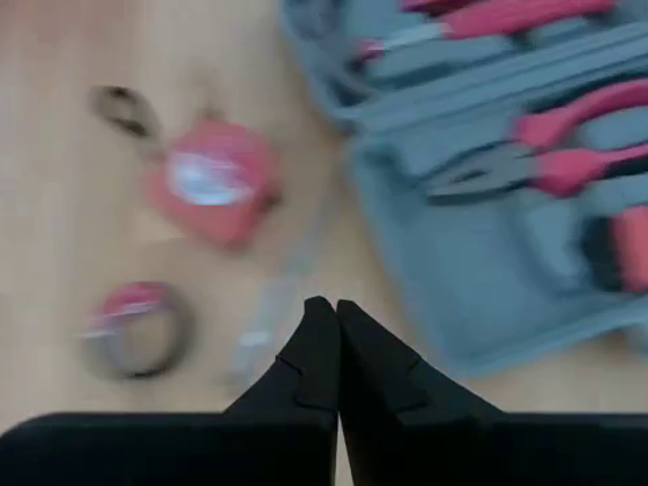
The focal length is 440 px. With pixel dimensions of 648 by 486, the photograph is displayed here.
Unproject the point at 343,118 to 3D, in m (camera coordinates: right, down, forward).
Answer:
(0.010, -0.064, 0.226)

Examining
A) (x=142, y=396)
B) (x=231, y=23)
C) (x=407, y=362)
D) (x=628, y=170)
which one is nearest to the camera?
(x=407, y=362)

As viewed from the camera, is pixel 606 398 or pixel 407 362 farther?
pixel 606 398

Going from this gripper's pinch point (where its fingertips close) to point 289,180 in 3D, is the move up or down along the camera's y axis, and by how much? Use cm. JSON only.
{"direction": "up", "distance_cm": 5.4}

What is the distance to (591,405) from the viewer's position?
19.6cm

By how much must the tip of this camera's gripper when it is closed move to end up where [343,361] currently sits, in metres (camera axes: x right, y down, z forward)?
(0.000, 0.002, -0.027)

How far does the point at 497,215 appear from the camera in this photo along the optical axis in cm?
22.2

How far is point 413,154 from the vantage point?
0.739 feet

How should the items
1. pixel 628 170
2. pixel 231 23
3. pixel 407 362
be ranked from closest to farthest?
pixel 407 362
pixel 628 170
pixel 231 23

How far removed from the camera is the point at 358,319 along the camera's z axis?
0.09m

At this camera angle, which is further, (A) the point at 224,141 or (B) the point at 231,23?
(B) the point at 231,23

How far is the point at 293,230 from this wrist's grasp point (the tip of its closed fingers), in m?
0.12

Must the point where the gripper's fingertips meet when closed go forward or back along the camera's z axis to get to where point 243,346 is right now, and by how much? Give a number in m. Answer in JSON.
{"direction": "forward", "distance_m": 0.092}

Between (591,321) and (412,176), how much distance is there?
0.10 metres

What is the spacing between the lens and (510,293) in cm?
20.6

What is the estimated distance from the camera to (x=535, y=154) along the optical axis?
0.22m

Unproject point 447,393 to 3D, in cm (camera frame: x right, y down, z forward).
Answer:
(1.7, 2.1, 6.3)

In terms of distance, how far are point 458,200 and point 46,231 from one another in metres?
0.21

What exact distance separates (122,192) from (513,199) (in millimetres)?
204

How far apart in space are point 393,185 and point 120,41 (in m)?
0.20

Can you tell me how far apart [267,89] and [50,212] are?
14.0 centimetres

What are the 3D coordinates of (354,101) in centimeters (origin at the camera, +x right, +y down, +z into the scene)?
(1.6, -7.5, 23.5)

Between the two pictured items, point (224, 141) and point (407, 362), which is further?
point (224, 141)

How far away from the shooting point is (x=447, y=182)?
8.98 inches

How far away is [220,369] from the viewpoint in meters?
0.20

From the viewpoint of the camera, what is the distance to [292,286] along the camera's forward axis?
0.21 metres
